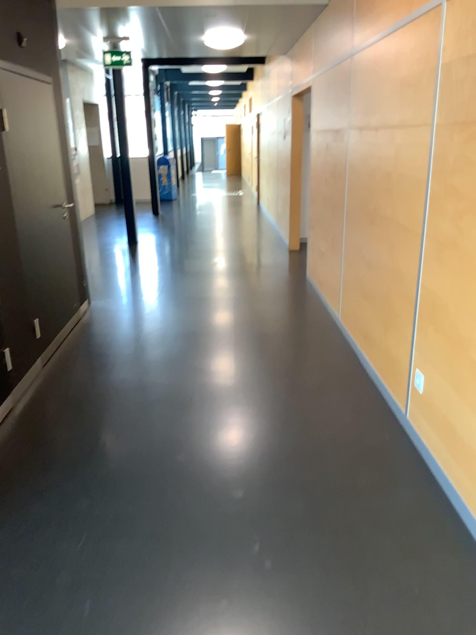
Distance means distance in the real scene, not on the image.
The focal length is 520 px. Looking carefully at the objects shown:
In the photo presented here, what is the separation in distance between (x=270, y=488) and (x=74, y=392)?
62.5 inches

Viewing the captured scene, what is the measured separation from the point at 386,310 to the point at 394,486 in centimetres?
106

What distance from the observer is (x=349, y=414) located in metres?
3.07

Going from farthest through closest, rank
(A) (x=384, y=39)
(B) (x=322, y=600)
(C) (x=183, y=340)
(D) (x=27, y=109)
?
(C) (x=183, y=340) > (D) (x=27, y=109) > (A) (x=384, y=39) > (B) (x=322, y=600)

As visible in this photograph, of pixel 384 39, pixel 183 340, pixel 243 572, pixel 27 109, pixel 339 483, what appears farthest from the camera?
pixel 183 340

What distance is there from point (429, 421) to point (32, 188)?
2.83m

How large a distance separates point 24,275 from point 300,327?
2.25 meters

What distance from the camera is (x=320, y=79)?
4895 mm

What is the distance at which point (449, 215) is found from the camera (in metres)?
2.26

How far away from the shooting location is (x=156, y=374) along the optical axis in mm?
3656

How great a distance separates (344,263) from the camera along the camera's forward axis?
4098mm

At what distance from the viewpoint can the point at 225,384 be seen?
11.4 ft

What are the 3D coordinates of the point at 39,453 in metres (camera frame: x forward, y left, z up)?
(2.74, 1.03, -0.75)

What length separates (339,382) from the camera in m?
3.50

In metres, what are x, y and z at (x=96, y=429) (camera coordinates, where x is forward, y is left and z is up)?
(2.96, 0.79, -0.67)

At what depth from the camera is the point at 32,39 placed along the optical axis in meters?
3.76

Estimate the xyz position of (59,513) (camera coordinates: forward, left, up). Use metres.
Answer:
(2.30, 0.78, -0.89)

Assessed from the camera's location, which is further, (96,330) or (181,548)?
(96,330)

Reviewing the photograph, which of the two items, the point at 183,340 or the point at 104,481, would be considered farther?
the point at 183,340

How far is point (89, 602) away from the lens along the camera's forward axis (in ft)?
6.04

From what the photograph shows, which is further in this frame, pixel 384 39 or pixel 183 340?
pixel 183 340

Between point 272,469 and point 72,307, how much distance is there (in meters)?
2.61

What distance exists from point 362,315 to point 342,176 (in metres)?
1.17
